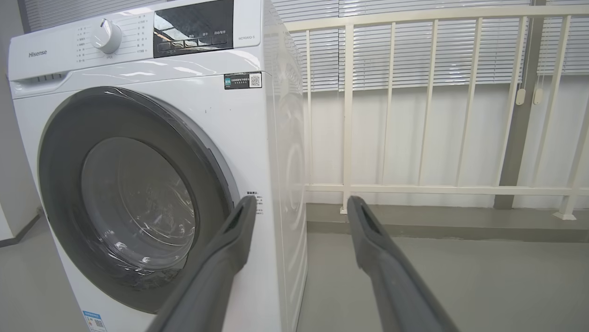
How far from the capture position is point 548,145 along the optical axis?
1190mm

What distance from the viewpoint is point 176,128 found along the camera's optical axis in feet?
1.285

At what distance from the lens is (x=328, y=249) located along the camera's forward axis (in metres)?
1.126

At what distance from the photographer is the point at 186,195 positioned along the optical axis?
486mm

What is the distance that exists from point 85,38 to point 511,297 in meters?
1.422

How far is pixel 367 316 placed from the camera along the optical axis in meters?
0.726

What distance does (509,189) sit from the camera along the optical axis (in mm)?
1207

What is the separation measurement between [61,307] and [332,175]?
138.3 centimetres

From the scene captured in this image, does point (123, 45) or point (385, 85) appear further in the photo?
point (385, 85)

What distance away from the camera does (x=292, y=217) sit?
62.2cm

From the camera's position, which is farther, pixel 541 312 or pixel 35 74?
pixel 541 312

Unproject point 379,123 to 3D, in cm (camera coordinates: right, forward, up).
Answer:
(48.5, 135.1, 24.5)

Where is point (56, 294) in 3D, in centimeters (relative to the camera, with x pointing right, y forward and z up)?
(-98.7, 85.8, -52.6)

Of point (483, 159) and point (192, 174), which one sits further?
point (483, 159)

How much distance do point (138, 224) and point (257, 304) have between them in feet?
1.177

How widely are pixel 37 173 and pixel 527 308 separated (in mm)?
1454

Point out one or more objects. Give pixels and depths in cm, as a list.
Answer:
- knob [106,35]: 41.0 cm
- white railing [346,114]: 127.3 cm

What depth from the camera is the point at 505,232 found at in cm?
111.0
